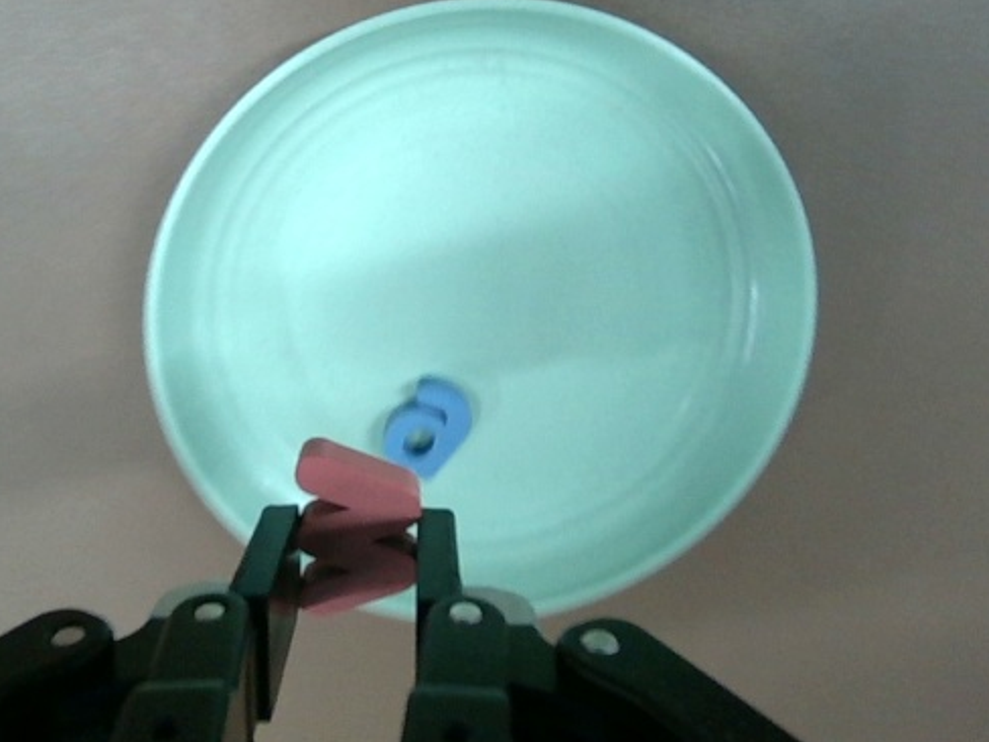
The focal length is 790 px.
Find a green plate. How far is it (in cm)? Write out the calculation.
Pixel: (509, 199)
Opposite edges: (167, 213), (805, 368)
Span in pixels = sqrt((805 - 167)^2 + (368 - 213)^2) = 657 px
Actual span: about 19.6 cm
Distance = focal length * actual span / span in pixels = 790 * 19.6 / 657 = 23.6 cm
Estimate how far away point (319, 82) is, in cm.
21.8
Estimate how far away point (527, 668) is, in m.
0.111
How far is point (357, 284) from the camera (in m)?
0.249
